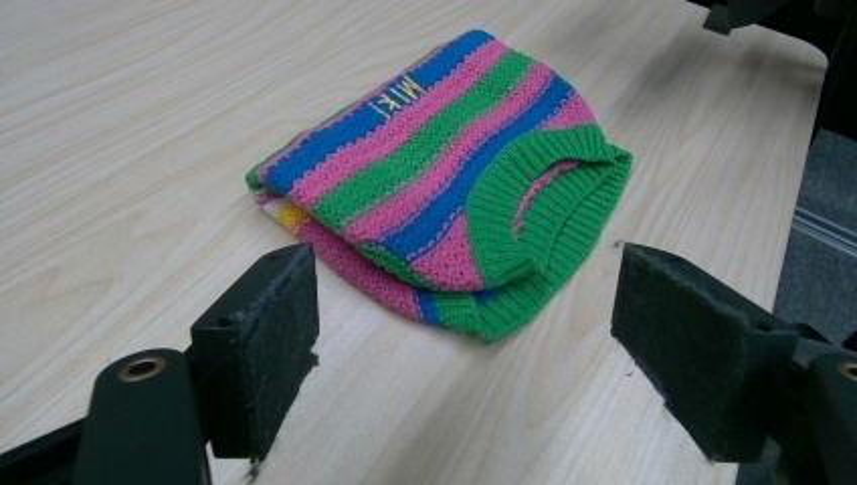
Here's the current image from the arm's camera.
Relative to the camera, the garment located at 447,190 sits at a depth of 20.3cm.
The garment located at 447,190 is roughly 13.1cm across.
